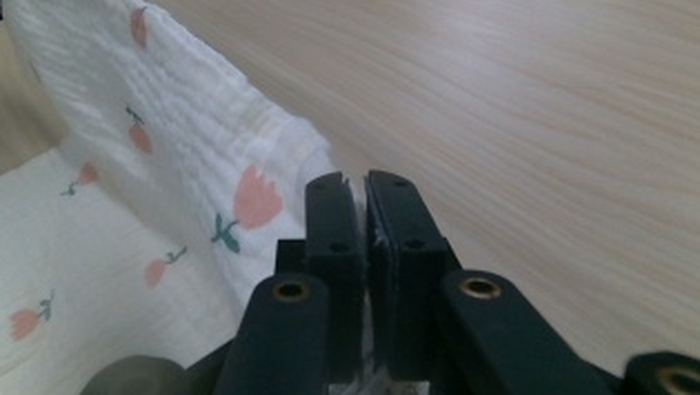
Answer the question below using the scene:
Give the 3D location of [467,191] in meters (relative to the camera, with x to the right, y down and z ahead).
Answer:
(0.060, -0.003, 0.256)

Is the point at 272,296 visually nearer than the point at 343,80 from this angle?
Yes

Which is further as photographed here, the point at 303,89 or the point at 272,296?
the point at 303,89

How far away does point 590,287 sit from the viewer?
21.6 centimetres

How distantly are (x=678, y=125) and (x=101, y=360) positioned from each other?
31.5 centimetres

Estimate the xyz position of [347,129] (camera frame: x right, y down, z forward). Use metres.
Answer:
(-0.002, -0.042, 0.296)

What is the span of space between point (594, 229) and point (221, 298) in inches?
7.06

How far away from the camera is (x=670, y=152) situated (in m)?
0.26

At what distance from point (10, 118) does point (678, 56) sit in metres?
0.47

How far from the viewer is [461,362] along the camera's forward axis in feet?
0.21

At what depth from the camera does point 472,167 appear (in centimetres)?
26.6

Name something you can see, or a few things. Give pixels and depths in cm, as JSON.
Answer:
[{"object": "cloth", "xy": [10, 285], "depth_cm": 25.3}]

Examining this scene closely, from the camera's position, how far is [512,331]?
62mm

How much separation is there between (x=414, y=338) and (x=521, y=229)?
174 mm

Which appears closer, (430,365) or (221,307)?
(430,365)

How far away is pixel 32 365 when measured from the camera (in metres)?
0.22

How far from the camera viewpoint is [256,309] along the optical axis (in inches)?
2.56

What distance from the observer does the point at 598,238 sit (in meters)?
0.23
